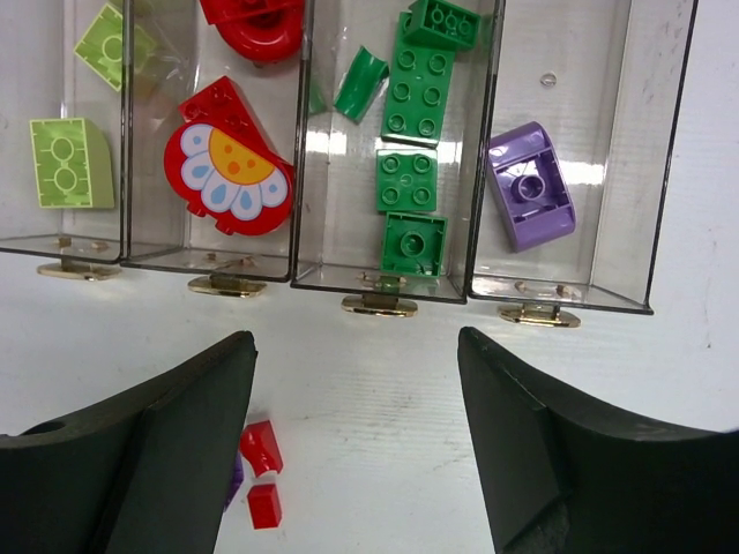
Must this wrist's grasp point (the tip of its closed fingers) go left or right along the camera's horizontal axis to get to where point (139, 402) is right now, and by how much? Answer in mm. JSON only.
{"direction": "left", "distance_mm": 40}

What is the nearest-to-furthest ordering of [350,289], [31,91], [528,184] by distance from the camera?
[350,289] → [528,184] → [31,91]

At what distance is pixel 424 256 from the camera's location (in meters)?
0.243

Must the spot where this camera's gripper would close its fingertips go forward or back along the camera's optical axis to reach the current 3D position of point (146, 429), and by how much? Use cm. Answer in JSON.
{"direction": "back", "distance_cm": 7.1}

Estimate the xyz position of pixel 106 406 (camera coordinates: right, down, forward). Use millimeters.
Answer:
(-51, 24, 86)

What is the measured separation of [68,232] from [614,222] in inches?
12.61

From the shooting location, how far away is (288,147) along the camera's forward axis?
0.257 meters

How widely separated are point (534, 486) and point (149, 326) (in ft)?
0.854

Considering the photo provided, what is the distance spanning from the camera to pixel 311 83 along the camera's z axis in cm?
19.8

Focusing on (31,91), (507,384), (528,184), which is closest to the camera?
(507,384)

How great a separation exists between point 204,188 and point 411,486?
0.697ft

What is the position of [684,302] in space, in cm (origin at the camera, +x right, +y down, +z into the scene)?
(17.6, 1.3, 25.5)

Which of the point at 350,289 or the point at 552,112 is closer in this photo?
the point at 350,289

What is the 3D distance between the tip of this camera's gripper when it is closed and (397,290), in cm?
6.6

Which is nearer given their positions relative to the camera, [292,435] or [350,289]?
[350,289]

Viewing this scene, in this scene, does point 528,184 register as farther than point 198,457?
Yes

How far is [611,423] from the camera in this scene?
7.1 cm

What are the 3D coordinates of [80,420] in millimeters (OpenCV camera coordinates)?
(-51, 24, 79)

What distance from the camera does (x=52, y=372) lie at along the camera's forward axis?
29.0 centimetres

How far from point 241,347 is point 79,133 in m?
0.190

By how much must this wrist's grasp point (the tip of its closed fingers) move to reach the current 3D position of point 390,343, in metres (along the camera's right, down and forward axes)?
(0.016, 0.018, 0.122)

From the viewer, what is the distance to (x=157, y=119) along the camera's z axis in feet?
0.744

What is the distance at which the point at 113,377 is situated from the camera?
0.943ft

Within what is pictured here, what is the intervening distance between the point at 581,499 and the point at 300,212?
6.54 inches

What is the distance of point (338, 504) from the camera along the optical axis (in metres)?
0.289

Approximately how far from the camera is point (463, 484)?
28.1cm

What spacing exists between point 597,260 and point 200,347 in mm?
240
